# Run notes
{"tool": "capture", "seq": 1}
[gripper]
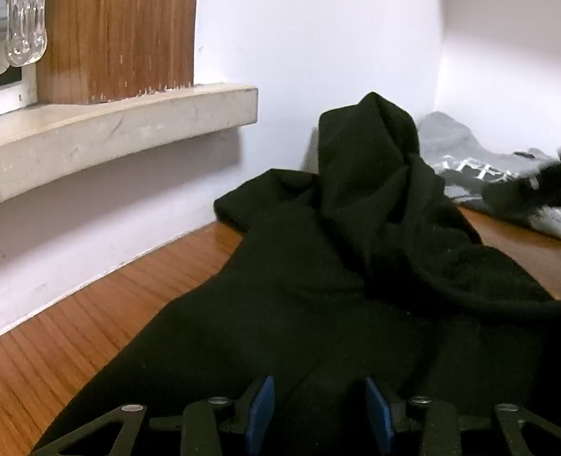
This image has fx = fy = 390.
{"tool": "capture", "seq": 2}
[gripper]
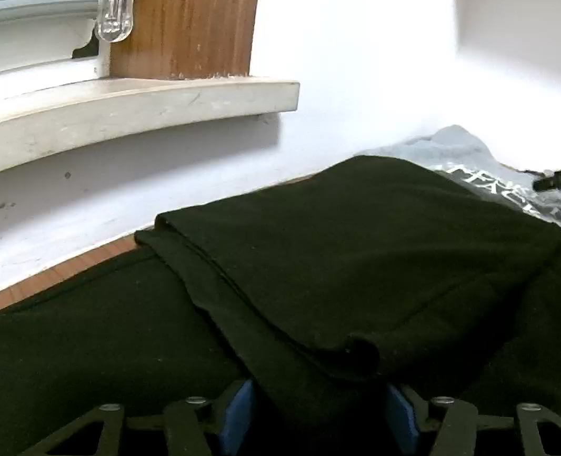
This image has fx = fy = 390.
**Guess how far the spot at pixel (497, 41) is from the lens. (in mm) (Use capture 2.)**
628 millimeters

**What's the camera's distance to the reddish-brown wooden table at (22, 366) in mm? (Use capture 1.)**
166 millimeters

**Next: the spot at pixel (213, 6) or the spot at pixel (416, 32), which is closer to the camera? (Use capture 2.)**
the spot at pixel (213, 6)

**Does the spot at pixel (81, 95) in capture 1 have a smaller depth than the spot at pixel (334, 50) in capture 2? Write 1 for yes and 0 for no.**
1

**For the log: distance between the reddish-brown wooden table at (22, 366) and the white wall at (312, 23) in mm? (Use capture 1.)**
359 millimeters

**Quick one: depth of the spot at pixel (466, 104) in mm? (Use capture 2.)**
720 millimeters

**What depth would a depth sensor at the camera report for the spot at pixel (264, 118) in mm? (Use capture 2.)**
359 millimeters

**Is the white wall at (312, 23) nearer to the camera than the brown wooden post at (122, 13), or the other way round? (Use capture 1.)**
the brown wooden post

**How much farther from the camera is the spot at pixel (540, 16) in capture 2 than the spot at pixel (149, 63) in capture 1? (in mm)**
339 millimeters

